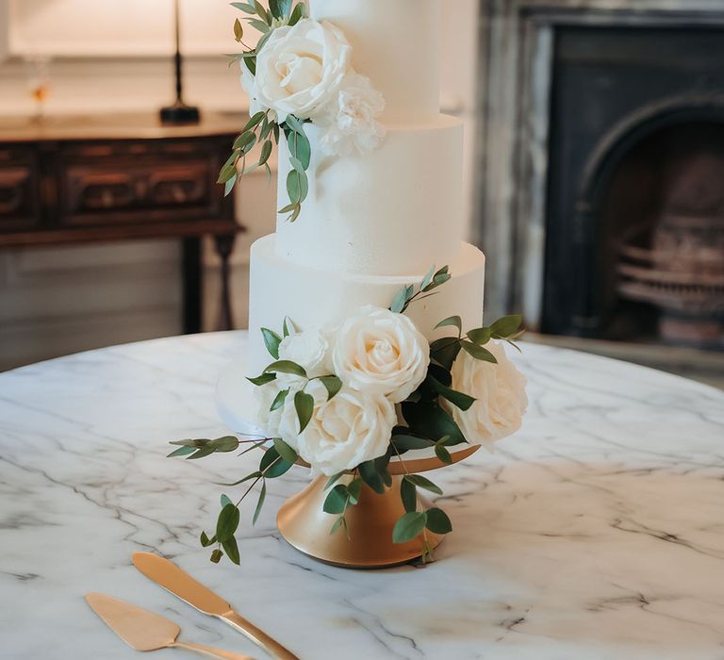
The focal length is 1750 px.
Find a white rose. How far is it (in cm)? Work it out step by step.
Pixel: (488, 396)
Endpoints: (486, 344), (490, 445)
Apparent size = √((490 - 486)² + (445 - 344)²) = 101 px
Actual size ≈ 10.5 cm
Depth = focal length · actual size / apparent size = 1750 · 10.5 / 101 = 181.9 cm
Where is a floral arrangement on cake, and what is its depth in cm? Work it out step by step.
Pixel: (373, 408)
Endpoints: (172, 453), (520, 332)
Apparent size = √((520 - 172)² + (453 - 332)²) = 368 px
Actual size ≈ 37.4 cm
Depth = focal length · actual size / apparent size = 1750 · 37.4 / 368 = 177.9 cm
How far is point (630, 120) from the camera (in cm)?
449.4
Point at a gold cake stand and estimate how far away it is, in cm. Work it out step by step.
Pixel: (359, 520)
Endpoints: (287, 541), (476, 451)
Apparent size = √((476 - 287)² + (541 - 451)²) = 209 px
Actual size ≈ 22.9 cm
Depth = focal length · actual size / apparent size = 1750 · 22.9 / 209 = 191.7 cm
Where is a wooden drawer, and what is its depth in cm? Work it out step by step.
Pixel: (137, 190)
Endpoints: (61, 194), (214, 187)
Apparent size = √((214 - 61)² + (194 - 187)²) = 153 px
Actual size ≈ 33.8 cm
Depth = focal length · actual size / apparent size = 1750 · 33.8 / 153 = 386.6 cm
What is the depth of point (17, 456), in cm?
219.0
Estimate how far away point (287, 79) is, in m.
1.80
